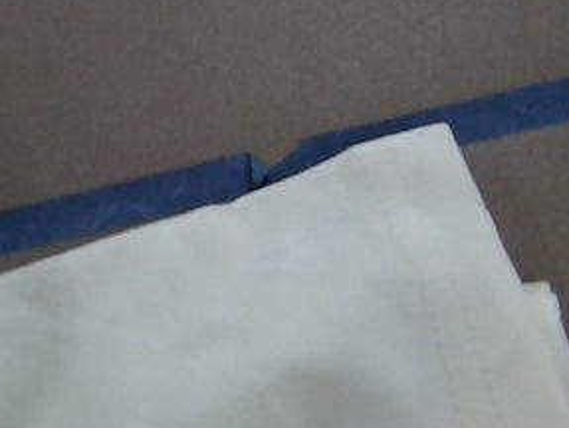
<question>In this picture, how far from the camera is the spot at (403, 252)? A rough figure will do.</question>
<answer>Estimated at 0.19 metres.</answer>
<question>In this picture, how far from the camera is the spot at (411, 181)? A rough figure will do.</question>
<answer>Estimated at 0.20 metres.</answer>
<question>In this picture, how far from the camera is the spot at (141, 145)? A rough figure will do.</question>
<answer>Estimated at 0.20 metres.</answer>
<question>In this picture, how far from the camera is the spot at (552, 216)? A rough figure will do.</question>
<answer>Estimated at 0.20 metres.</answer>
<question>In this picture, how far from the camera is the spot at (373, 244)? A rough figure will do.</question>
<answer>Estimated at 0.19 metres.</answer>
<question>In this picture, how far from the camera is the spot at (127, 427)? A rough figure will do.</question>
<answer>Estimated at 0.18 metres.</answer>
